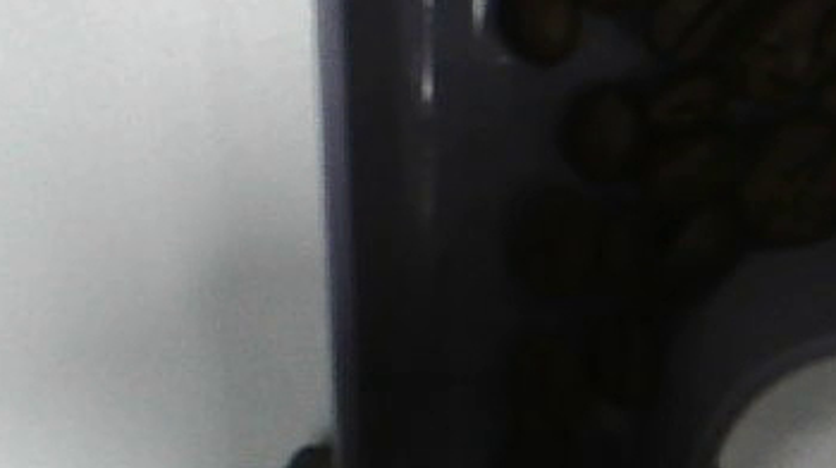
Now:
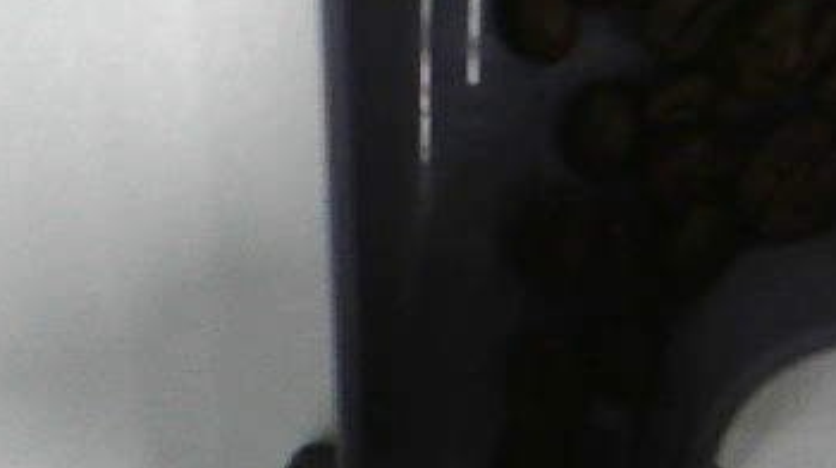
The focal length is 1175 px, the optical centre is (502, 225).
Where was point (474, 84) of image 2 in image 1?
moved
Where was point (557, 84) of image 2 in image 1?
moved
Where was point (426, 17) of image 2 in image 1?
moved
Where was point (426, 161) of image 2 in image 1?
moved
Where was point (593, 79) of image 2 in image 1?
moved
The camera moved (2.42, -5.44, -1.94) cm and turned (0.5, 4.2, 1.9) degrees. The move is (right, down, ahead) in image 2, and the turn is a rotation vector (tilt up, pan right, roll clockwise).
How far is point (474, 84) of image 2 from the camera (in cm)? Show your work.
In image 1: it moved, so can't triangulate
Depth by eye ~ 11.0 cm
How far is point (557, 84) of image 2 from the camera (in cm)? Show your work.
In image 1: it moved, so can't triangulate
Depth by eye ~ 11.0 cm
